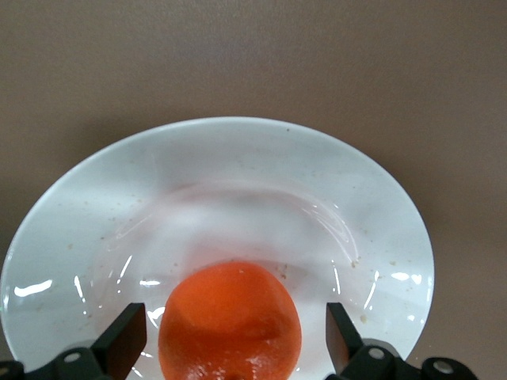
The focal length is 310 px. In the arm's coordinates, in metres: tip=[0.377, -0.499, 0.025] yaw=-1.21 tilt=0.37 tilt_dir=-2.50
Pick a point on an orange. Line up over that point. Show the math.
Orange: at (230, 321)
Where the gripper would land: (236, 309)
Error right in the image ≈ -0.003 m
Error up in the image ≈ 0.016 m (measured parallel to the ground, though from here the point appears below the landing spot)
Image right, in the arm's axes = (cos(yaw), sin(yaw)) = (cos(-1.21), sin(-1.21)) = (0.353, -0.936)
Image up, in the arm's axes = (-sin(yaw), cos(yaw)) = (0.936, 0.353)
Move = error right · image right + error up · image up = -0.003 · (0.353, -0.936) + 0.016 · (0.936, 0.353) = (0.014, 0.008) m
New position = tip + move = (0.377, -0.499) + (0.014, 0.008) = (0.391, -0.491) m
Length of the move = √(0.014² + 0.008²) = 0.016 m
Lined up to begin with (within 0.02 m)? 0.016 < 0.02, so yes
